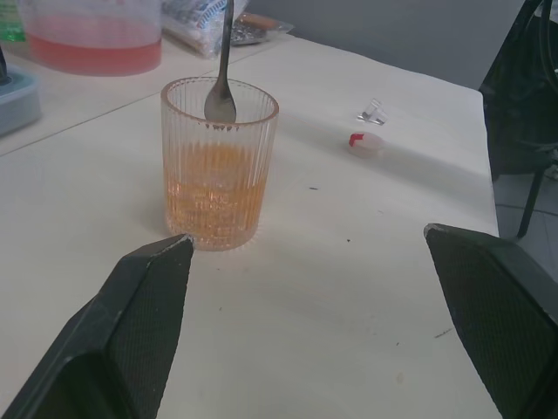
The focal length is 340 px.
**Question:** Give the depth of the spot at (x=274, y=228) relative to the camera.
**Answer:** approximately 10.4 inches

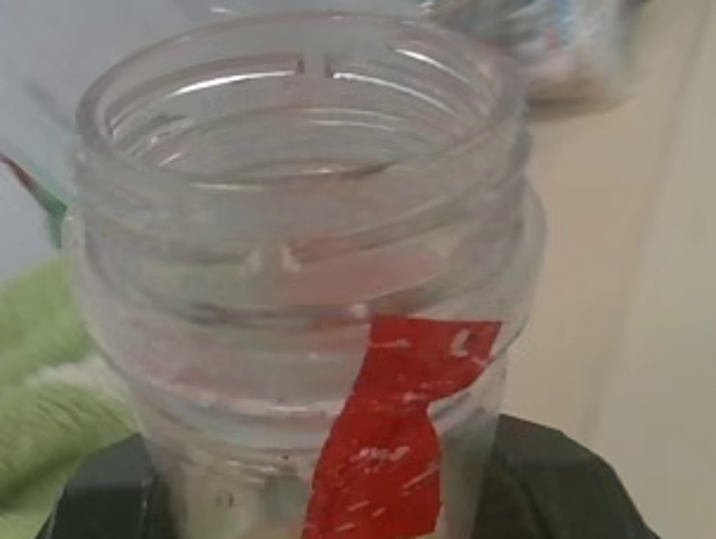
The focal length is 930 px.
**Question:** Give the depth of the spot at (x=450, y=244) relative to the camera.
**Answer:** approximately 2.7 inches

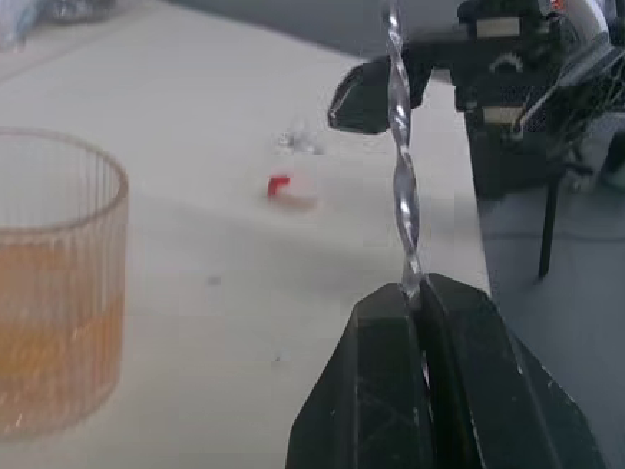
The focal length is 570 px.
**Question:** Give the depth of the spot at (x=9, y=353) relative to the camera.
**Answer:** approximately 8.0 inches

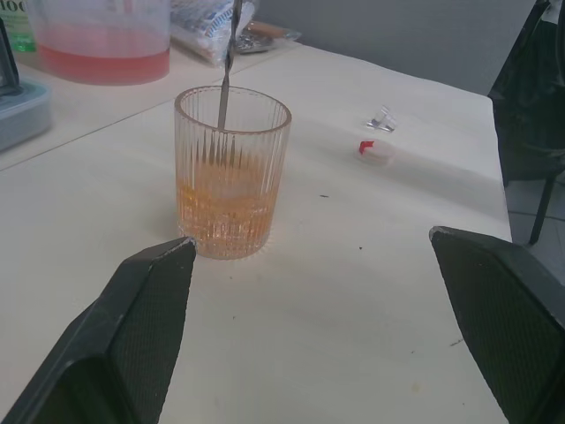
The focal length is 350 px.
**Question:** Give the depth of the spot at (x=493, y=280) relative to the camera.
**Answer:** approximately 2.9 inches

